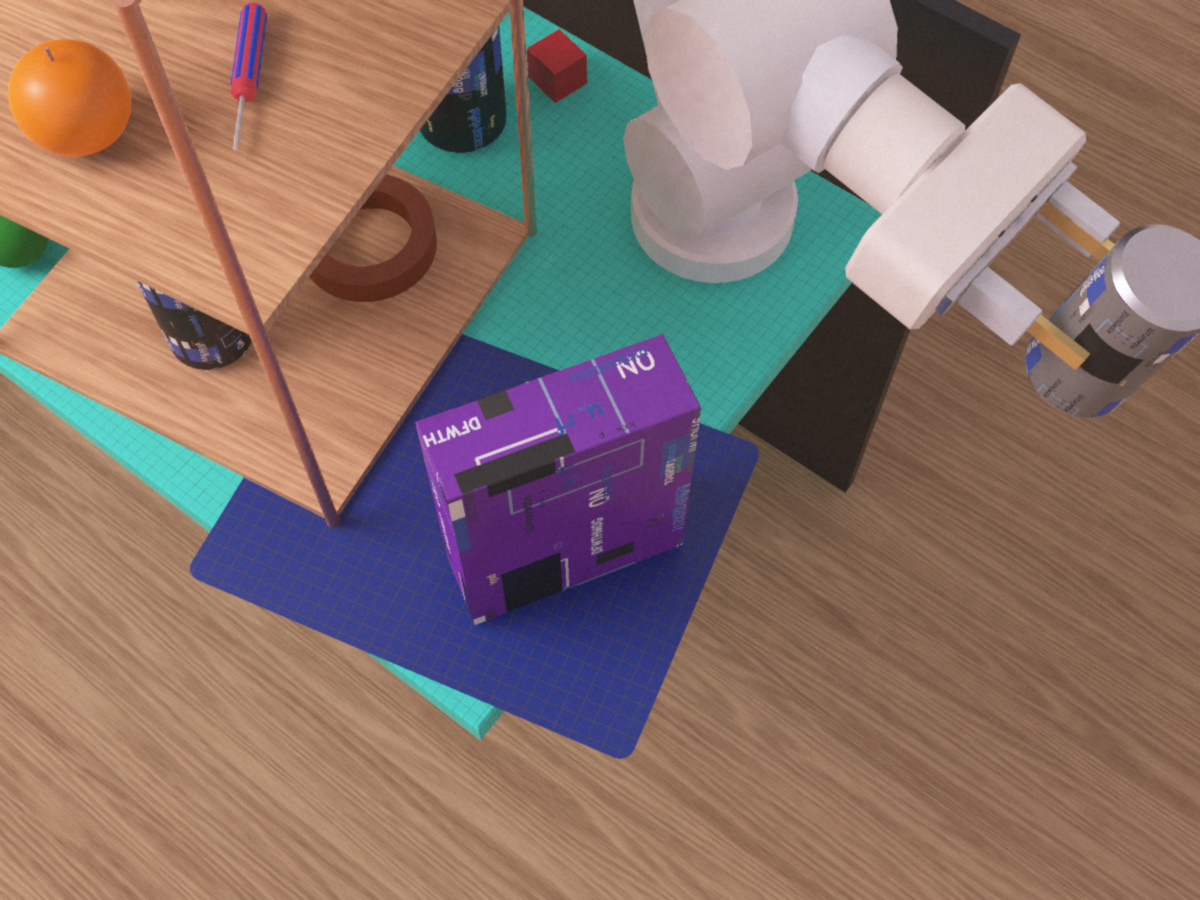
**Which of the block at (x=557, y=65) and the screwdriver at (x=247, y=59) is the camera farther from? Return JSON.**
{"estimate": "block"}

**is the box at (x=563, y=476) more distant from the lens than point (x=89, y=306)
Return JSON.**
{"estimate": false}

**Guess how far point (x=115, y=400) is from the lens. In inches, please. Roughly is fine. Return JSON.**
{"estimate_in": 42}

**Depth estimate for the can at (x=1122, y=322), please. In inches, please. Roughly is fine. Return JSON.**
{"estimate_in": 30}

